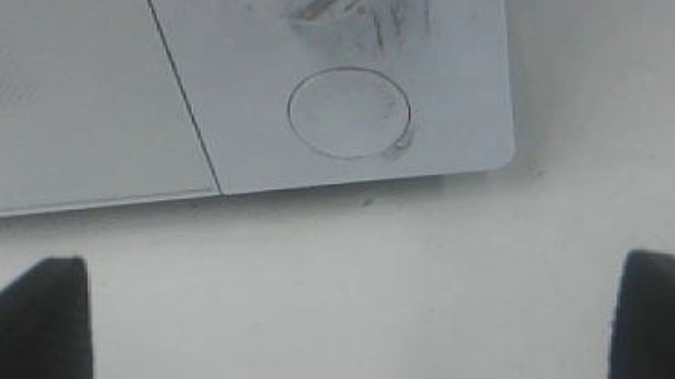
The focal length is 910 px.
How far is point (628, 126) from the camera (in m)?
0.307
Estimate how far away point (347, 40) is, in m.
0.247
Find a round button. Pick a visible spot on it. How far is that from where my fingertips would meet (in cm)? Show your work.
Where the fingertips would meet: pixel (351, 319), depth ≈ 12.0 cm
Round button: pixel (347, 113), depth ≈ 26.4 cm
Ahead = object depth - fingertip depth = 26.4 - 12.0 = 14.4 cm
Right of the fingertips ≈ -0.1 cm
Down from the fingertips ≈ -2.2 cm
Total distance = √(ahead² + right² + down²) = √(14.4² + (-0.1)² + (-2.2)²) = 14.6 cm
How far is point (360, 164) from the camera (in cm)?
27.7
